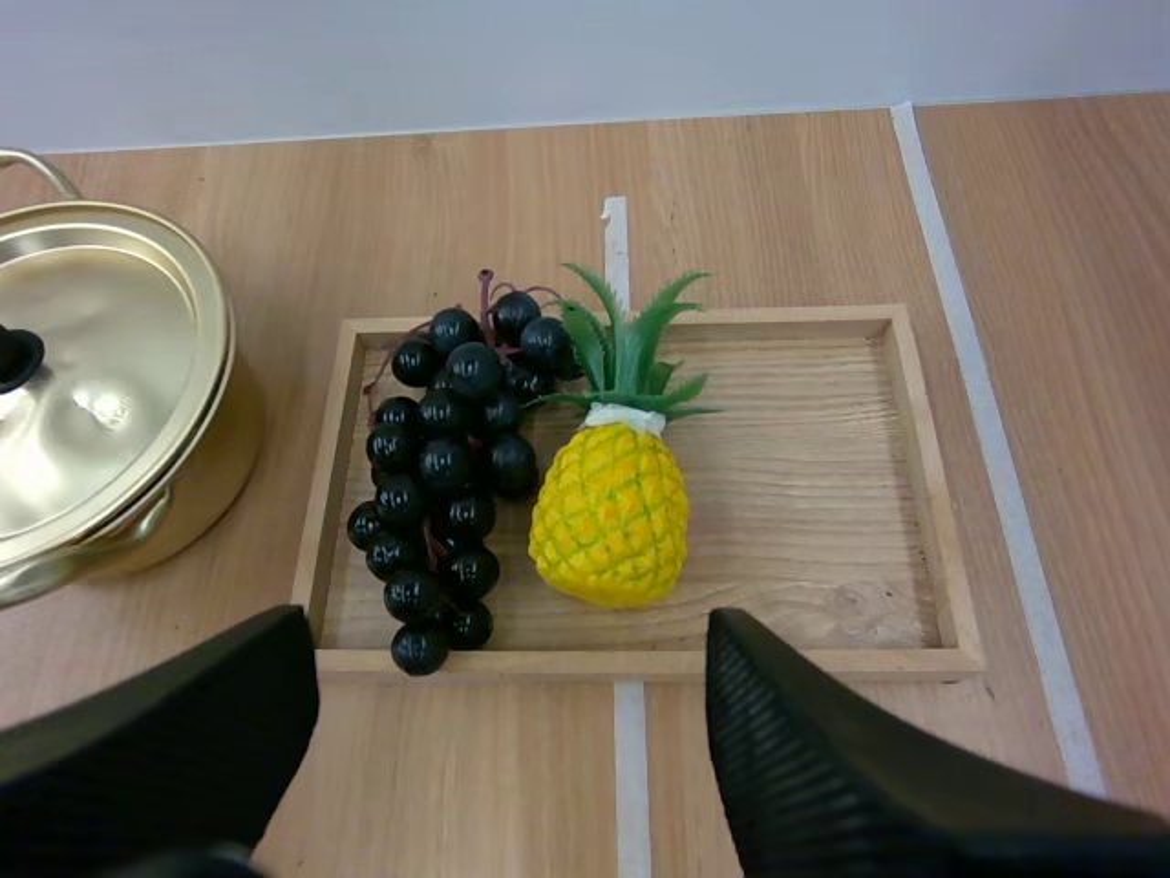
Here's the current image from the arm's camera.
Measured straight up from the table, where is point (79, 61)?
Its height is 0.058 metres.
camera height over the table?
The camera is at 0.295 metres.
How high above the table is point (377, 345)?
It's 0.016 metres up.
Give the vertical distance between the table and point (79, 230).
Its height is 0.073 metres.
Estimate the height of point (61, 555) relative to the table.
It's 0.085 metres up.
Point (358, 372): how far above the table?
It's 0.015 metres up.
